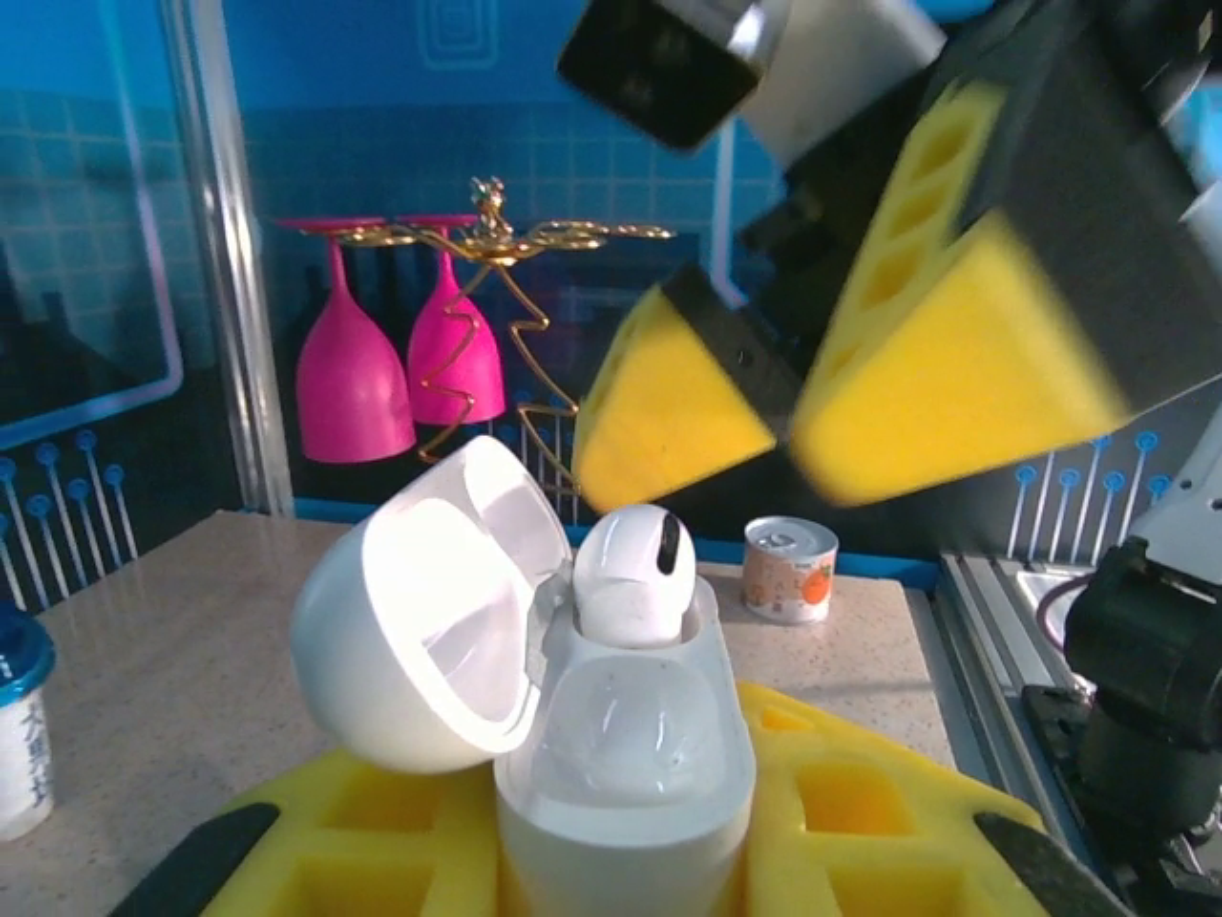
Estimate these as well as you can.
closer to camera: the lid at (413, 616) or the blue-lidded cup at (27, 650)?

The lid

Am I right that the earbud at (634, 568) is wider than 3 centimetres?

No

